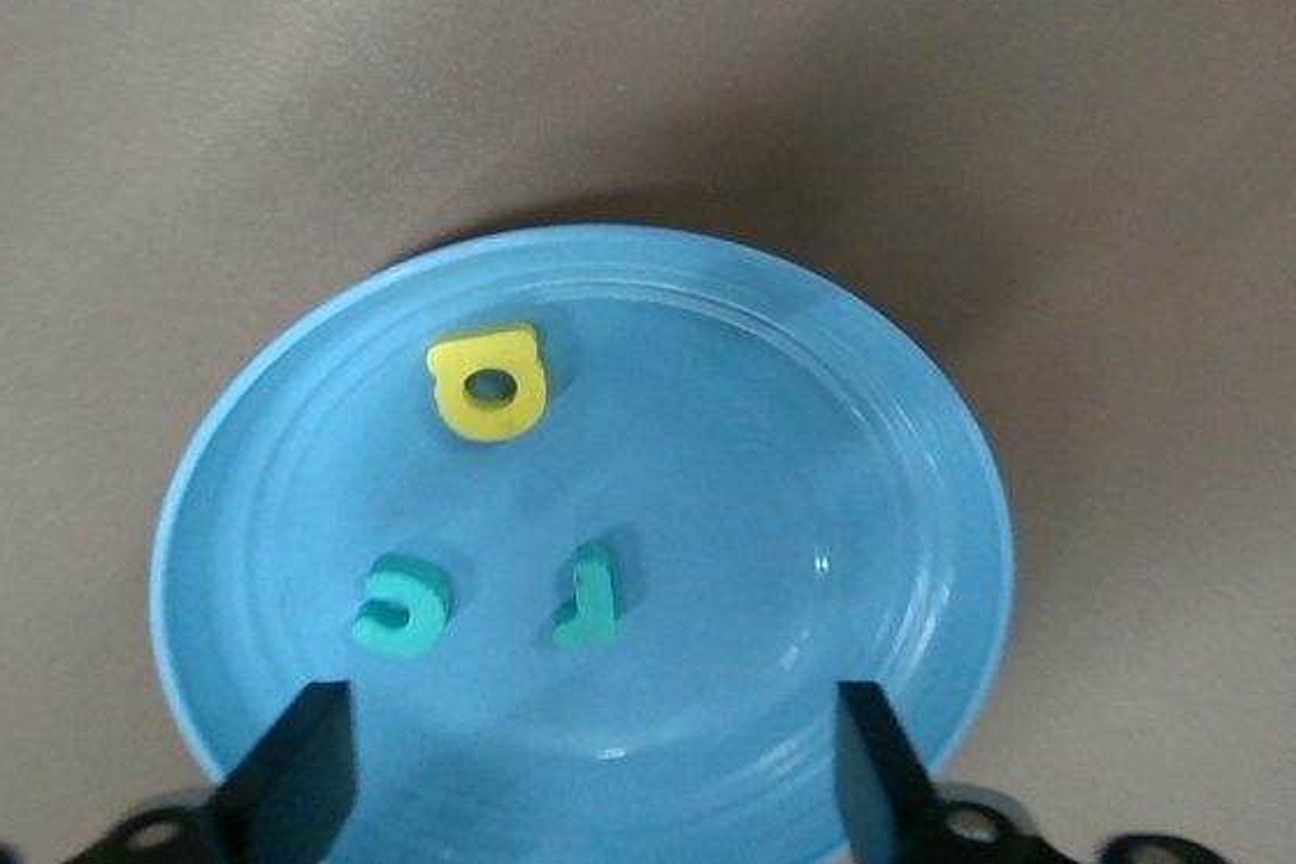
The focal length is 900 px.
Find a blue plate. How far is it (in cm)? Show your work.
Pixel: (879, 428)
Edges: (152, 570), (1011, 570)
Apparent size = 1011 − 152 = 859 px
True size ≈ 19.0 cm
Distance from the camera = focal length × true size / apparent size = 900 × 19.0 / 859 = 19.9 cm
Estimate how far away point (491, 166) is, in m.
0.192
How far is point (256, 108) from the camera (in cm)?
18.3
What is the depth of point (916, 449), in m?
0.208
